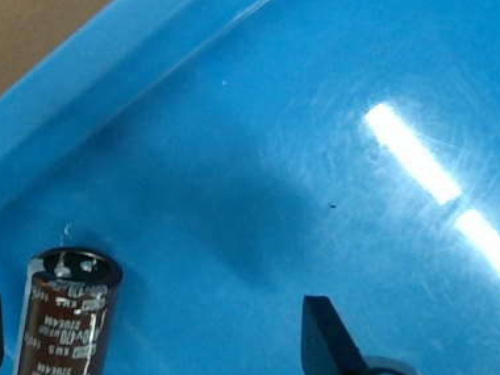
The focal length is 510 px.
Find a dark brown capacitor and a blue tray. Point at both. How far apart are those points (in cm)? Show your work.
Dark brown capacitor: at (73, 282), depth ≈ 15.5 cm
Blue tray: at (340, 101), depth ≈ 16.3 cm
Difference across the image ≈ 10.0 cm
Depth difference = 16.3 - 15.5 = 0.8 cm
Straight-line distance = √(difference across the image² + depth difference²) = √(10.0² + 0.8²) = 10.0 cm
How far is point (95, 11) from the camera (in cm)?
16.7
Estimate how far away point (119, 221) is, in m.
0.176
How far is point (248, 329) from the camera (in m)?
0.179
